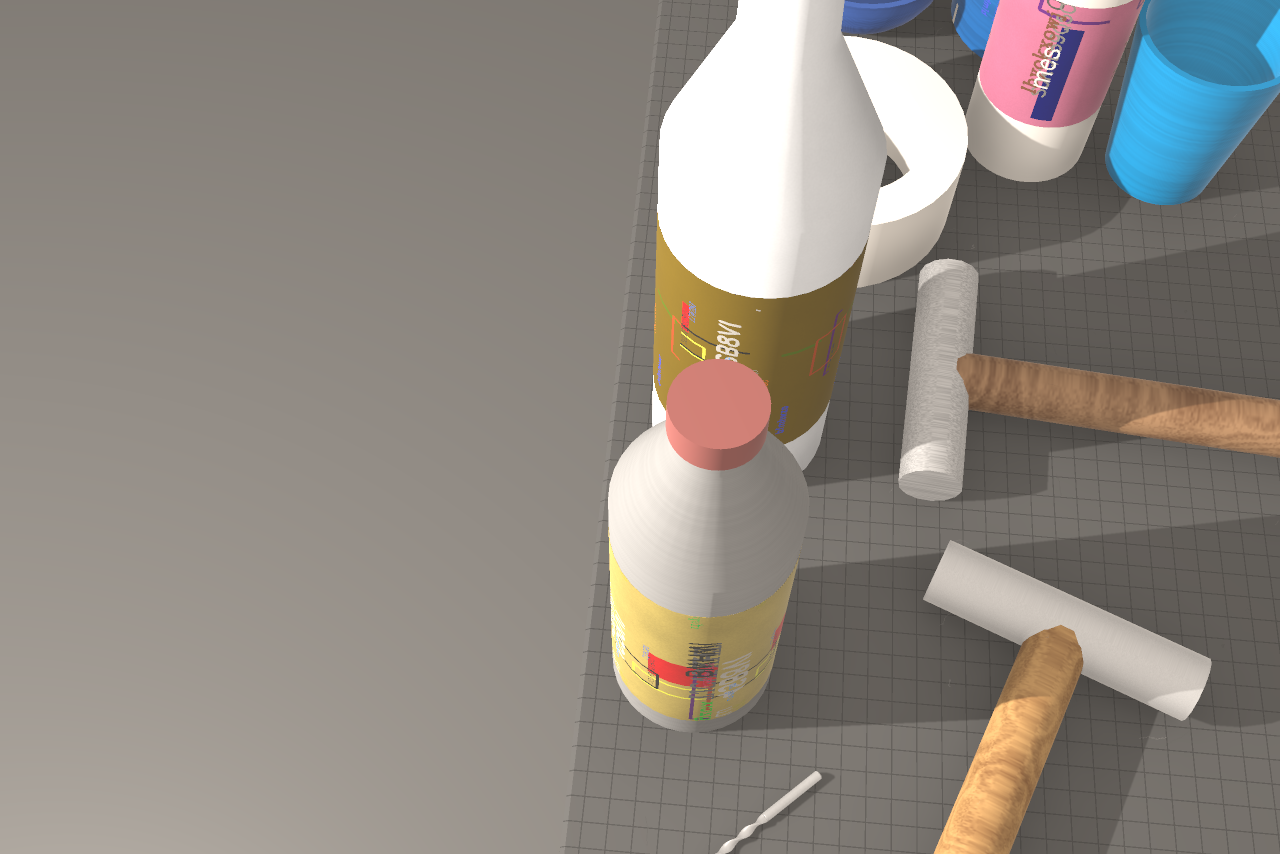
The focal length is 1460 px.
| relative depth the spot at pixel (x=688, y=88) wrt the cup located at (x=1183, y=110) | -17.1 cm |
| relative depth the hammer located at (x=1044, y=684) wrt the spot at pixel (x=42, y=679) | -83.9 cm |
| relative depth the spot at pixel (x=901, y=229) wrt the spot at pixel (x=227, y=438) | -88.0 cm |
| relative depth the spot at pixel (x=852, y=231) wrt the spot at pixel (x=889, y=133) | -22.8 cm |
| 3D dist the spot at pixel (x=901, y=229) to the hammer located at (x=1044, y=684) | 21.2 cm |
